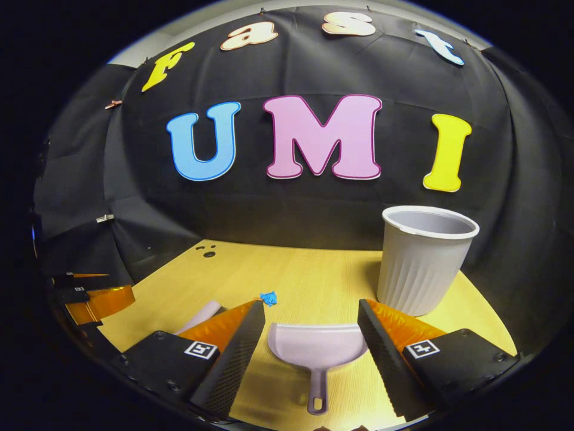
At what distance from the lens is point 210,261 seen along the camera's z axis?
0.66 m

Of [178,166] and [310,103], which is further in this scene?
[178,166]

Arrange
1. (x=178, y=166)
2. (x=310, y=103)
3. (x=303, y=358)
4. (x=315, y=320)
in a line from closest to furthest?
(x=303, y=358) < (x=315, y=320) < (x=310, y=103) < (x=178, y=166)

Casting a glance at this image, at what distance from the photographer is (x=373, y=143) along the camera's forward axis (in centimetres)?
51.2

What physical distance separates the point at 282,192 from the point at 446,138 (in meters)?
0.62

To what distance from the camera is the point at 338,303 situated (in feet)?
1.41

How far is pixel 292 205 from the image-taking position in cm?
65.6

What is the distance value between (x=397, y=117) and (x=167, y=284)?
0.96m

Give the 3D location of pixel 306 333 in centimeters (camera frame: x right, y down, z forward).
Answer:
(3.3, 28.5, 33.7)

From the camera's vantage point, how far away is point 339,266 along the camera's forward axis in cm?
60.2

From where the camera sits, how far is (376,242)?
654 mm

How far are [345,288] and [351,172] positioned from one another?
40.1 cm

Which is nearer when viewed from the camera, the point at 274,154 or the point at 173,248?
the point at 274,154

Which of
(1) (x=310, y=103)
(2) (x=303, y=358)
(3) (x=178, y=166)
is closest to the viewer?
(2) (x=303, y=358)

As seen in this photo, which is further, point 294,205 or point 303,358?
point 294,205

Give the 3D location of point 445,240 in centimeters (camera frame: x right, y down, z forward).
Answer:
(26.1, 4.6, 23.7)

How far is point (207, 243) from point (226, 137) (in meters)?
0.52

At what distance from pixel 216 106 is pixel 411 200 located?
0.78m

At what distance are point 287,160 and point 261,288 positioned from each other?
45.0 centimetres

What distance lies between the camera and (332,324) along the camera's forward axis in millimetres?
358

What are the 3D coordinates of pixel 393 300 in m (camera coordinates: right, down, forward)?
(0.235, 0.220, 0.346)

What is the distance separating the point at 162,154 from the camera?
644 mm

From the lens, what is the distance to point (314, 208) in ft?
2.12
